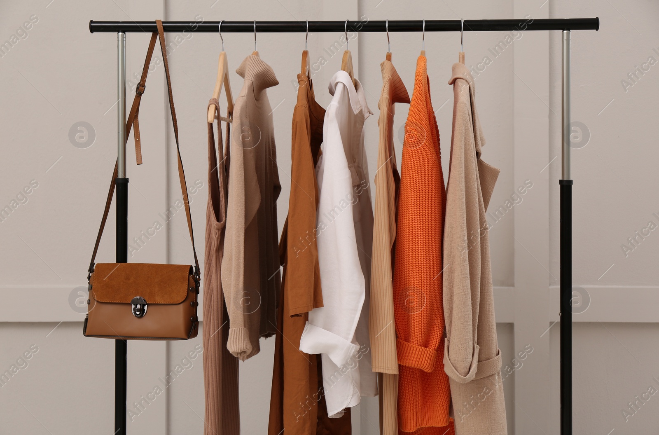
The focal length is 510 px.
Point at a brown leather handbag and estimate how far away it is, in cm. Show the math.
Position in the image: (143, 283)
Edge pixels: (140, 339), (159, 19)
Span in the image = √((159 − 140)² + (339 − 19)²) = 321 px
Physical span ≈ 69.6 cm
Depth = focal length × physical span ÷ span in the image = 510 × 69.6 ÷ 321 = 110.6 cm
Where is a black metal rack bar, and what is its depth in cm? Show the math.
Position in the image: (350, 25)
Edge pixels: (89, 25), (599, 25)
Span in the image = 599 − 89 = 510 px
Physical span ≈ 115.2 cm
Depth = focal length × physical span ÷ span in the image = 510 × 115.2 ÷ 510 = 115.2 cm
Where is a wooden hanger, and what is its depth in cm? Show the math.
Position in the image: (219, 85)
Edge pixels: (220, 120), (223, 19)
Span in the image = √((223 − 220)² + (120 − 19)²) = 101 px
Physical span ≈ 21.7 cm
Depth = focal length × physical span ÷ span in the image = 510 × 21.7 ÷ 101 = 109.6 cm
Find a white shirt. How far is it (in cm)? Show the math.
Position in the image: (342, 252)
Edge pixels: (339, 416), (344, 73)
Span in the image = √((344 − 339)² + (416 − 73)²) = 343 px
Physical span ≈ 66.8 cm
Depth = focal length × physical span ÷ span in the image = 510 × 66.8 ÷ 343 = 99.3 cm
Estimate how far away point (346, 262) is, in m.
0.972
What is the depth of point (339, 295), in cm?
97.6
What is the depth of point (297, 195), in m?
0.984
